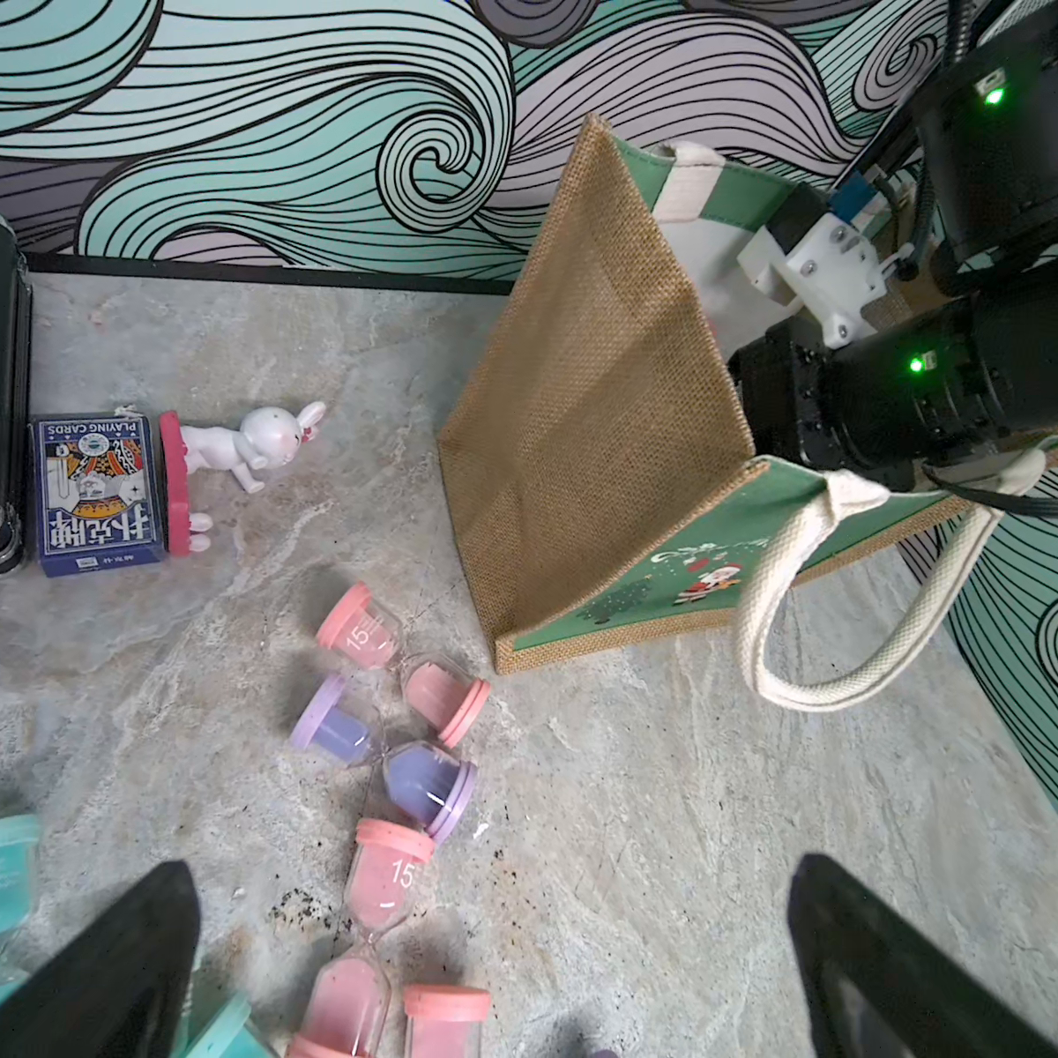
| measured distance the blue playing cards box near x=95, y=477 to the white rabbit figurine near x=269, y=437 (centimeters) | 9.8 |
